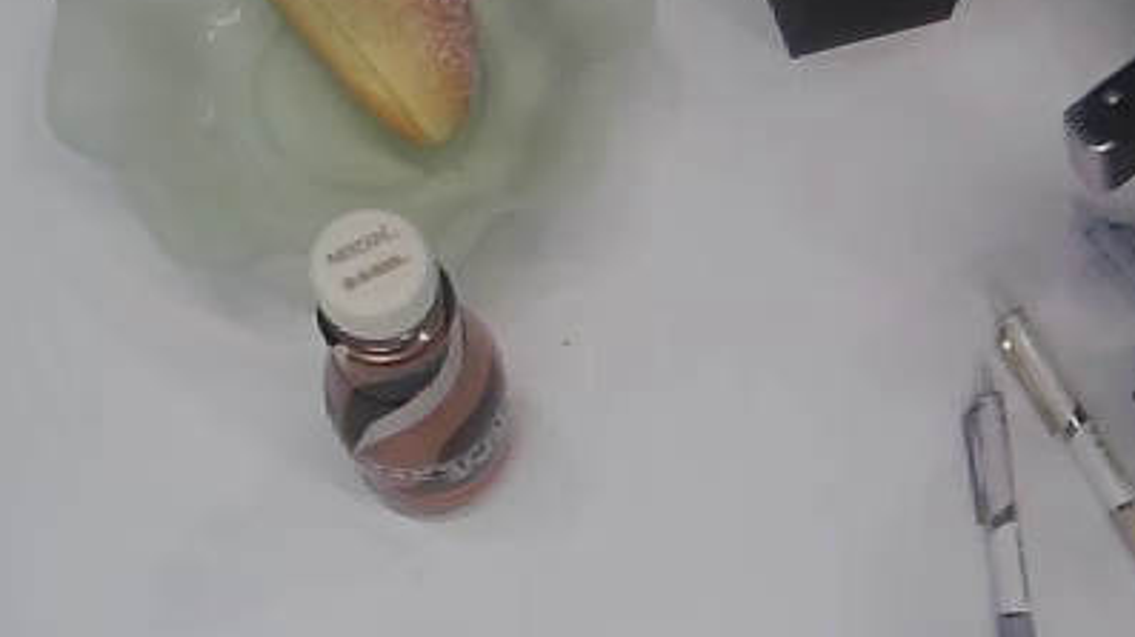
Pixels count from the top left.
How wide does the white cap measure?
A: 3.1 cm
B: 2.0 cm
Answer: A
